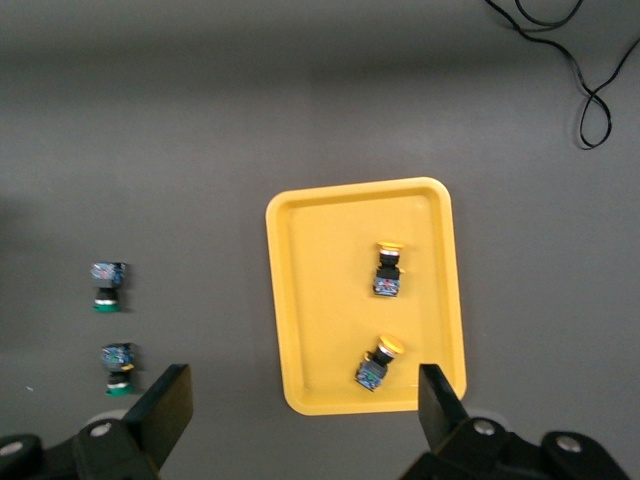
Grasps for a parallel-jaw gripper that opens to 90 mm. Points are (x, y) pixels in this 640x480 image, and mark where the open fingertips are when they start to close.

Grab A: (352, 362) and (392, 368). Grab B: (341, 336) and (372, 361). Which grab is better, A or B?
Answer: A

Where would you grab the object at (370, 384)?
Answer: [[360, 347], [392, 370]]

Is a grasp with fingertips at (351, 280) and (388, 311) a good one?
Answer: No

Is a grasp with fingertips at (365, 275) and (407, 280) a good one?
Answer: Yes

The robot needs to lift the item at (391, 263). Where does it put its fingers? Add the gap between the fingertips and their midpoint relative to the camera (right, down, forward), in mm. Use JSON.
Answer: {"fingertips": [[369, 266], [406, 270]], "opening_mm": 54, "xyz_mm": [97, 40, 576]}

